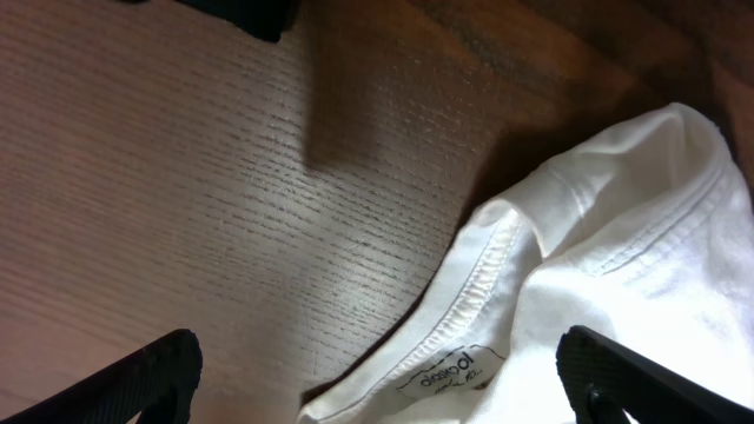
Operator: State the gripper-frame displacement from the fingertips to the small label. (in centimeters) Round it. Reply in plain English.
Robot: That's 4 cm to the right, 7 cm down and 5 cm forward.
